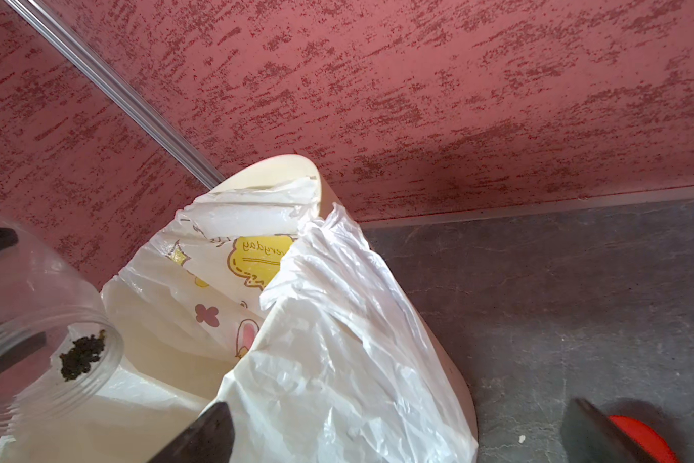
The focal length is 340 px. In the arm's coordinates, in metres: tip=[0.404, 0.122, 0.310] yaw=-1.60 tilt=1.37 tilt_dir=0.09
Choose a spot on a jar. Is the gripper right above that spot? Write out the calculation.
Jar: at (13, 322)
Going straight down, the gripper lands: below the image
Offset right in the image ≈ -0.186 m
Offset up in the image ≈ 0.061 m
Image right, in the arm's axes = (cos(yaw), sin(yaw)) = (cos(-1.60), sin(-1.60)) = (-0.029, -1.000)
Image up, in the arm's axes = (-sin(yaw), cos(yaw)) = (1.000, -0.029)
Move = offset right × image right + offset up × image up = -0.186 × (-0.029, -1.000) + 0.061 × (1.000, -0.029) = (0.066, 0.184) m
Target = tip + move = (0.404, 0.122) + (0.066, 0.184) = (0.470, 0.306) m
Length of the move = √(0.066² + 0.184²) = 0.195 m
Lined up (within 0.02 m)? 0.195 ≥ 0.02, so no
